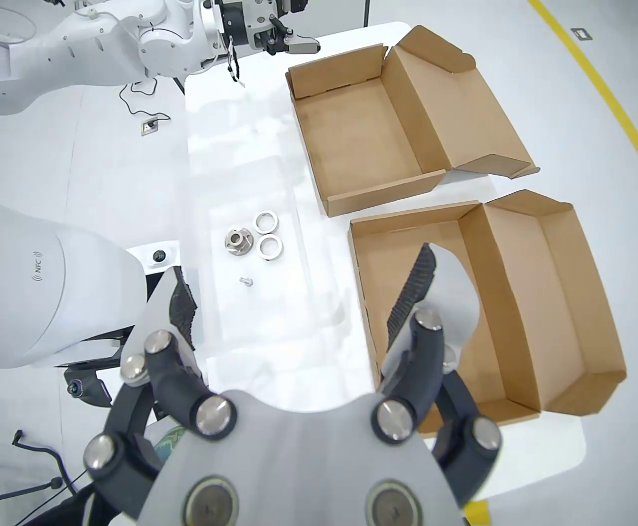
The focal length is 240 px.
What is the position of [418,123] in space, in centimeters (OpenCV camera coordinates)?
(21.7, -25.6, 44.6)

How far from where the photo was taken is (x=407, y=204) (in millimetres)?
454

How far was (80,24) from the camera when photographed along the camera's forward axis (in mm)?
275

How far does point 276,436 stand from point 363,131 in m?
0.56

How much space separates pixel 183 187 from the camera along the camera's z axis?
1.693ft

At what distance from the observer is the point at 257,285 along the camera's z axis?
450 mm

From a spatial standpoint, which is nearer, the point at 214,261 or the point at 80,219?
the point at 214,261

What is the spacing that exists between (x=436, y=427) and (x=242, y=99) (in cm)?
72.2

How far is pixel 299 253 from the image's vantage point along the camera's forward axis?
455 millimetres

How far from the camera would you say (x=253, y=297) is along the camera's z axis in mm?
446

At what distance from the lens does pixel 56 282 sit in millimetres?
301

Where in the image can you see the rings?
[265, 221]

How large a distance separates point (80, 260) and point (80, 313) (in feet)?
0.26

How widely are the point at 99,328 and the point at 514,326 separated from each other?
634mm

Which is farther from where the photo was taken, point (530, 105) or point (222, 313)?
point (530, 105)

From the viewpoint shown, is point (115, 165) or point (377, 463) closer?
point (377, 463)

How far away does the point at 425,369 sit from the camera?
68mm

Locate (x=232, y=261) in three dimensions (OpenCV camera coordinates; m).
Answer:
(-0.147, 0.012, 0.466)
